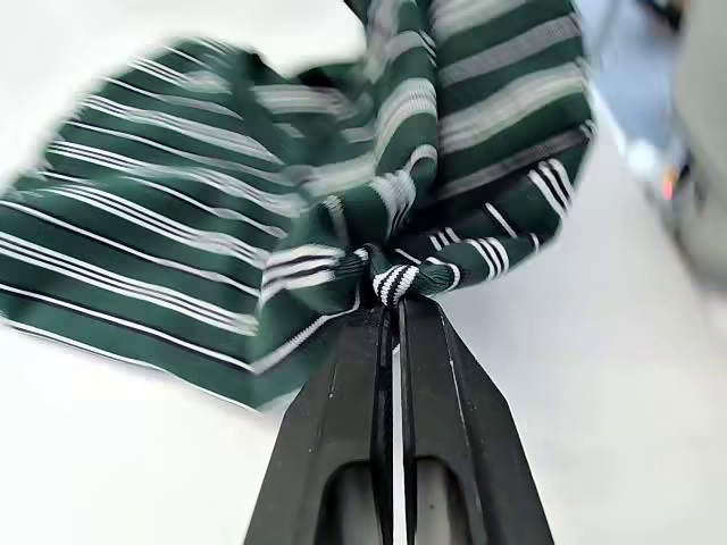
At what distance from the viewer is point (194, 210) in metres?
0.21

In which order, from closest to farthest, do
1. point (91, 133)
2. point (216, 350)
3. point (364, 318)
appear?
point (364, 318)
point (216, 350)
point (91, 133)

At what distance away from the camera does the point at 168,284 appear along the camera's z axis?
0.634ft

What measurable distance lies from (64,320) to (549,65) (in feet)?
0.82

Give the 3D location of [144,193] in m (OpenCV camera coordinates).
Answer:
(-0.138, -0.059, 0.211)

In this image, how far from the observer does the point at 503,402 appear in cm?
6.1

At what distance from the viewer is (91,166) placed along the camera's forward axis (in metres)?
0.23

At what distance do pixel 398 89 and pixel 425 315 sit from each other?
9.1cm

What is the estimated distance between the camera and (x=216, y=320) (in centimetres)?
18.5

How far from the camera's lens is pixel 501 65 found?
0.12 m

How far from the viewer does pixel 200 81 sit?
0.28m

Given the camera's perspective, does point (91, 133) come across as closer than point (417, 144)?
No

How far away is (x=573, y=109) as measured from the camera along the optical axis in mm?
111

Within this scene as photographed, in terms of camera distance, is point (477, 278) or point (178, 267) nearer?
point (477, 278)

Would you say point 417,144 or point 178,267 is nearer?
point 417,144

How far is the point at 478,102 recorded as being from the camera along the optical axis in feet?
0.41

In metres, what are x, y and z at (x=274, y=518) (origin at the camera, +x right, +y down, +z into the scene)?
(-0.014, 0.033, 0.049)

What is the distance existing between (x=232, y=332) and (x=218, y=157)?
0.444 ft

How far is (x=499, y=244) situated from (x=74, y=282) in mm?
219

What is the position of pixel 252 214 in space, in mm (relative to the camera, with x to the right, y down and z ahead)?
(-75, -48, 217)

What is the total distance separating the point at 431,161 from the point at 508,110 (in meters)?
0.03

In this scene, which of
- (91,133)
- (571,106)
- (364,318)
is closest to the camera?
(364,318)
